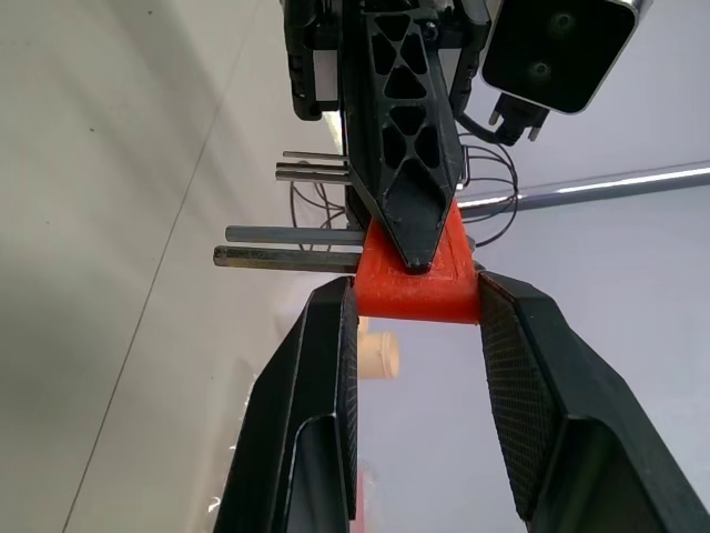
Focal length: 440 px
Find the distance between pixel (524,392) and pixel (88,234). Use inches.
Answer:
10.8 inches
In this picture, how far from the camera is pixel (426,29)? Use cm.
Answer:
11.9 centimetres
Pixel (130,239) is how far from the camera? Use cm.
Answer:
30.1 centimetres
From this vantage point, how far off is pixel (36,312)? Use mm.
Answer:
223 millimetres
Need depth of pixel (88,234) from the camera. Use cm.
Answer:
26.5 centimetres
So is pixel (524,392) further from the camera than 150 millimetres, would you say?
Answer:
nope
